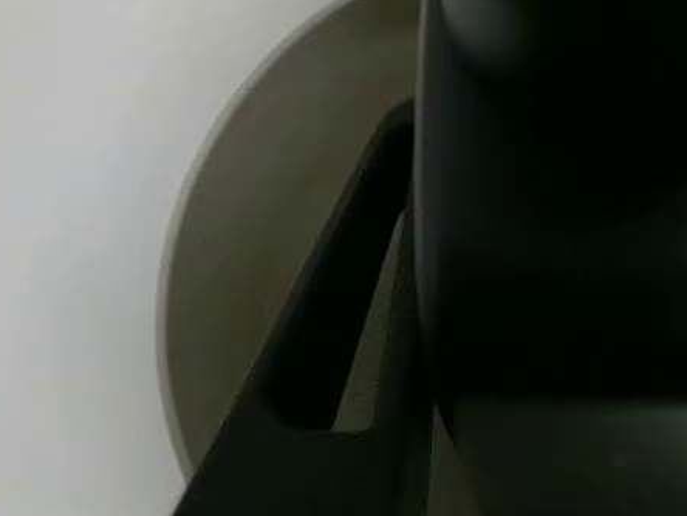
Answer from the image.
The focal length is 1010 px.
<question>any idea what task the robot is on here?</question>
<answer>Can't say for sure, but the camera is very close to a dark object in front of a round one, so it may be reaching for or handling something.</answer>
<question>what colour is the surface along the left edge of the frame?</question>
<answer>White or very pale grey</answer>
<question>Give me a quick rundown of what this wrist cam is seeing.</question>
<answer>A dark, blurry close-up, with a large black shape filling most of the right side. Behind it is a dull grey-brown round shape with a paler rim, against a whitish surface. A dark angled part with a slot-like opening, possibly a gripper finger, runs up from the bottom.</answer>
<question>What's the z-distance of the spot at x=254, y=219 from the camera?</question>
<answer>171 mm.</answer>
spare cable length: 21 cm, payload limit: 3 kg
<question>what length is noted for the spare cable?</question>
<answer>The spare cable is listed as 21 cm long.</answer>
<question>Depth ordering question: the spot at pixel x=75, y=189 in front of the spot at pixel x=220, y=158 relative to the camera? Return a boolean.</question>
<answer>False</answer>
